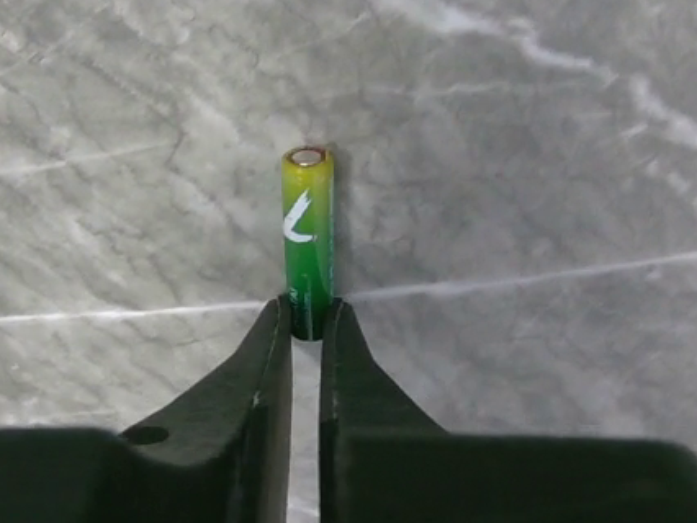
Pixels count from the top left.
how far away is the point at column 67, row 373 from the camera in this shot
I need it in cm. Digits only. 16.7
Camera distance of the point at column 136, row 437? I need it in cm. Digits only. 7.4
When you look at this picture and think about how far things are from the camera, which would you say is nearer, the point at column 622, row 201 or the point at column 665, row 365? point at column 622, row 201
